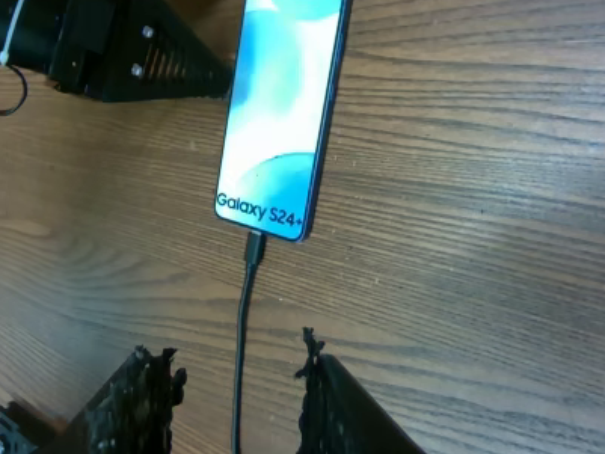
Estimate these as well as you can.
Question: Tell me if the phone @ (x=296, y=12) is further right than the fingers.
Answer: Yes.

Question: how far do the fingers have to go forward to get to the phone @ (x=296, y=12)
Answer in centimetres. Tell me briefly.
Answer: The gripper's remaining advance to be level with the phone @ (x=296, y=12) is 25.1 cm.

